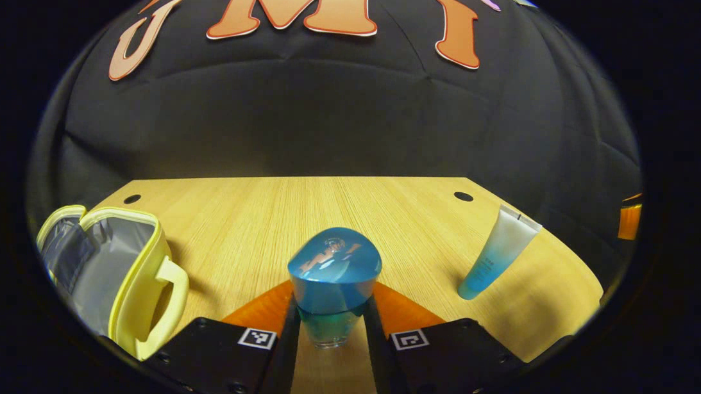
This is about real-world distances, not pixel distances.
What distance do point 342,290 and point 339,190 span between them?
1.189 ft

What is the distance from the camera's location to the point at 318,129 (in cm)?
41.9

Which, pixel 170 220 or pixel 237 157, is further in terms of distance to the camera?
pixel 237 157

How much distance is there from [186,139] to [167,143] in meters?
0.080

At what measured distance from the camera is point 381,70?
0.361 metres

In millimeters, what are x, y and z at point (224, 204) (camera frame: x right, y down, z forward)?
(-254, 18, 358)

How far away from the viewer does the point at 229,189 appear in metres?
0.414

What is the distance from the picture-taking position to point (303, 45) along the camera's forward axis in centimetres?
29.9

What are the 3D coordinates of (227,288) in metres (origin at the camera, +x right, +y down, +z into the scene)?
(-0.135, 0.119, 0.178)

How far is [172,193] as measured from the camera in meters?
0.367

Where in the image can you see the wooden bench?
(309,212)

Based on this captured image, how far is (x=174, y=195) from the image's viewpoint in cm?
36.2

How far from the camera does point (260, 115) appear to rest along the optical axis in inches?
14.45

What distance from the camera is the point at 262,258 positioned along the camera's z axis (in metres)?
0.236

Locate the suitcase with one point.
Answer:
(117, 271)

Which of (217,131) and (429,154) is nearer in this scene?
(217,131)

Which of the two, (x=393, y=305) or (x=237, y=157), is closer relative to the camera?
(x=393, y=305)

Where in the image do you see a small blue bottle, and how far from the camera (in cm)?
[333,284], 8.5 cm

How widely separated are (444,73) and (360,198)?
0.414 meters

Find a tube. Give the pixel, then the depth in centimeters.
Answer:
(496,254), 16.0 centimeters

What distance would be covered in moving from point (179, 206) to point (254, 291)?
0.315 meters
